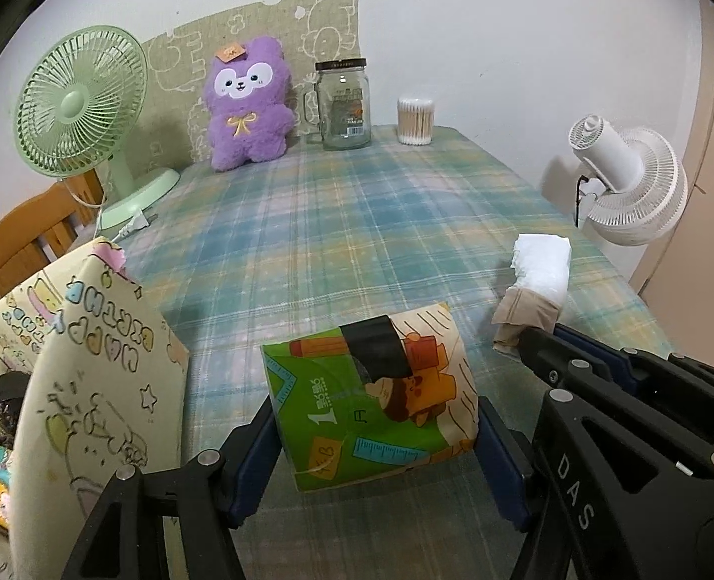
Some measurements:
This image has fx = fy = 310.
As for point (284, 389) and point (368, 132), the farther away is point (368, 132).
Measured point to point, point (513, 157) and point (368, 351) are 66.5 cm apart.
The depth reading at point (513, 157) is 57.5 cm.
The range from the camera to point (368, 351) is 10.1 cm.
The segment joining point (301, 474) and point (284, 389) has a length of 2.9 cm.
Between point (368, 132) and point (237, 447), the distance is 44.5 cm.
